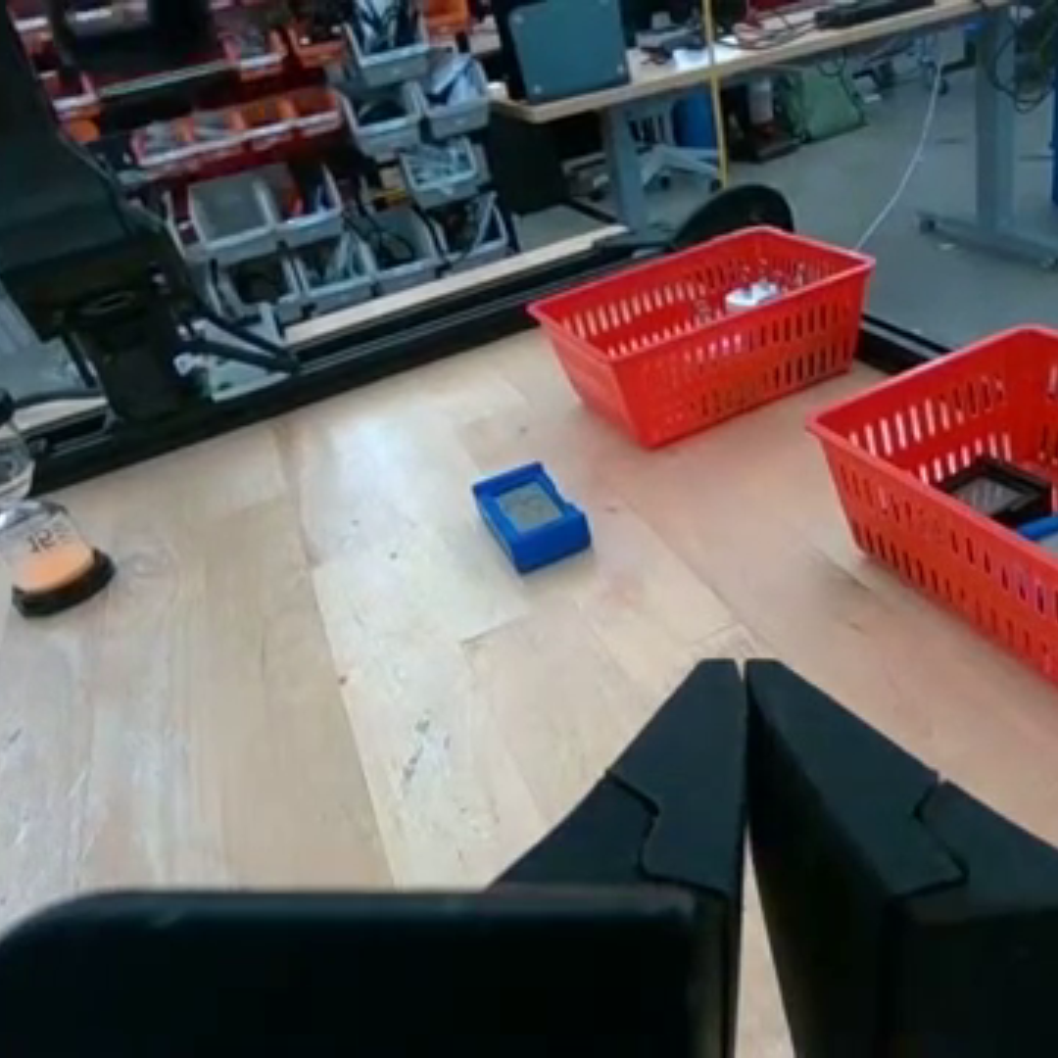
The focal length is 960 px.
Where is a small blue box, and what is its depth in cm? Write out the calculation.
Location: (530, 521)
Opposite edges: (491, 532), (566, 500)
Apparent size = √((566 − 491)² + (532 − 500)²) = 82 px
Physical size ≈ 3.6 cm
Depth = focal length × physical size / apparent size = 960 × 3.6 / 82 = 42.1 cm
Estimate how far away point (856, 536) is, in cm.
36.6
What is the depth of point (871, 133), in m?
4.05
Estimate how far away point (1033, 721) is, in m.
0.29
